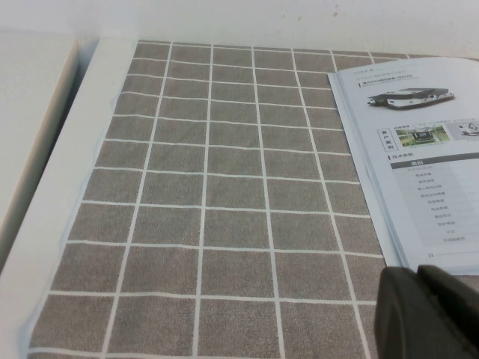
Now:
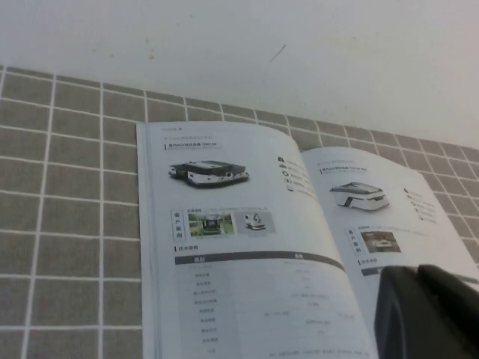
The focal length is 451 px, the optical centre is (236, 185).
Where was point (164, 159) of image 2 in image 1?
[360, 94]
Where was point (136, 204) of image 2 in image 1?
[341, 129]
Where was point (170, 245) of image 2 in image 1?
[383, 155]
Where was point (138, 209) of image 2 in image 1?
[344, 132]
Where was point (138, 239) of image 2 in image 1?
[349, 154]
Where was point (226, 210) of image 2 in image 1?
[436, 123]
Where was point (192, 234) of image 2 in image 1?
[404, 145]
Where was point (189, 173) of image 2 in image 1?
[389, 100]
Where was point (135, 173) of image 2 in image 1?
[335, 108]
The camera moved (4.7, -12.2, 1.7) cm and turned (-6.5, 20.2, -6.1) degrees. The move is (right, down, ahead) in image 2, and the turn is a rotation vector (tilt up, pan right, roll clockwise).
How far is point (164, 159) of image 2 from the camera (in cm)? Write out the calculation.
In image 1: (360, 94)
Lens distortion: small
Without the rotation = (360, 94) rotated by (6.5, -20.2, 6.1) degrees = (211, 49)
Shift in y = 49 - 159 = -110 px
Pixels from centre = 49 - 185 = -136 px
Depth = (focal length * move down - pixels from centre * move ahead) / shift = (451 * (-12.2) - (-136) * 1.7) / (-110) = (-5502.2 - (-231.2)) / (-110) = -5271 / (-110) = 47.9 cm
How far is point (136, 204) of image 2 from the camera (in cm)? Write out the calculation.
In image 1: (341, 129)
Lens distortion: small
Without the rotation = (341, 129) rotated by (6.5, -20.2, 6.1) degrees = (189, 80)
Shift in y = 80 - 204 = -124 px
Pixels from centre = 80 - 185 = -105 px
Depth = (focal length * move down - pixels from centre * move ahead) / shift = (451 * (-12.2) - (-105) * 1.7) / (-124) = (-5502.2 - (-178.5)) / (-124) = -5323.7 / (-124) = 42.9 cm
